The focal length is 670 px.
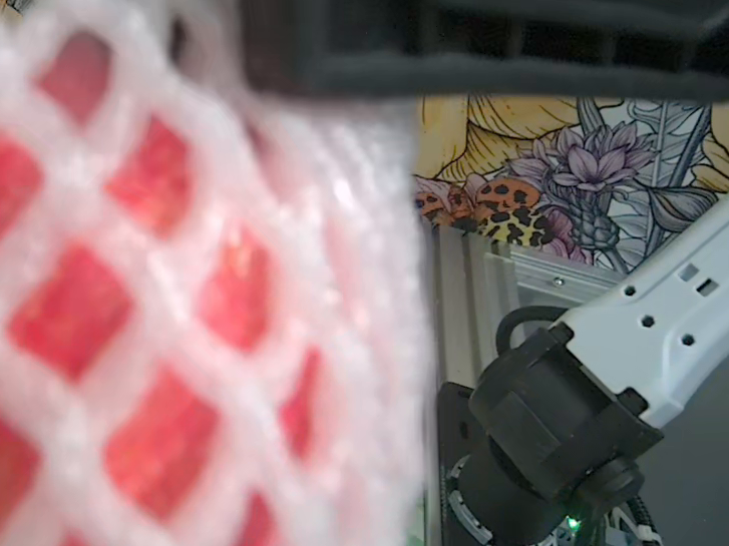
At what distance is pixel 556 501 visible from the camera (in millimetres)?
453

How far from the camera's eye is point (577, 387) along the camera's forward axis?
43.2 cm

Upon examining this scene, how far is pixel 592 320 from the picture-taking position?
437 millimetres

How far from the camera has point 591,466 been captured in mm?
437

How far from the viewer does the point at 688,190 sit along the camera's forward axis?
0.75 metres

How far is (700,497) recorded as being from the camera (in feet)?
2.04

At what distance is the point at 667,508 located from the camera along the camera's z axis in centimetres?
60.0

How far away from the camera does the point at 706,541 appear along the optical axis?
1.942ft
